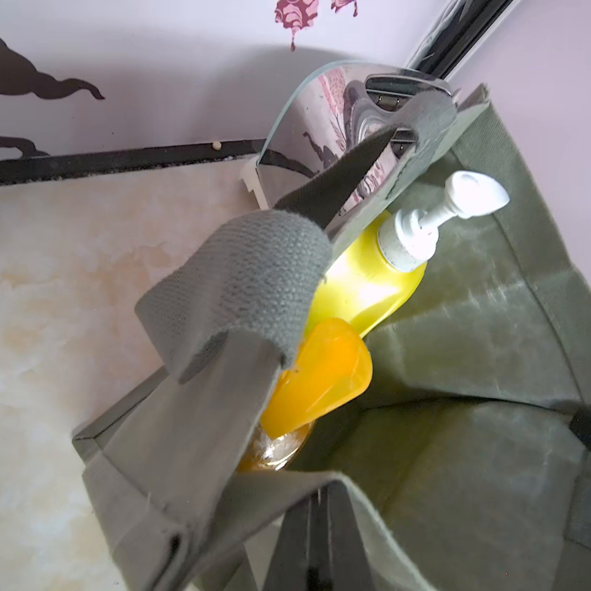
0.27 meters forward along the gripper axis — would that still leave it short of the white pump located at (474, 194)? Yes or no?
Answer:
No
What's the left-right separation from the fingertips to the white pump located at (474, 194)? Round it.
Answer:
Right by 8 centimeters
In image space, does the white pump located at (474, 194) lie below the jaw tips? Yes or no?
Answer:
No
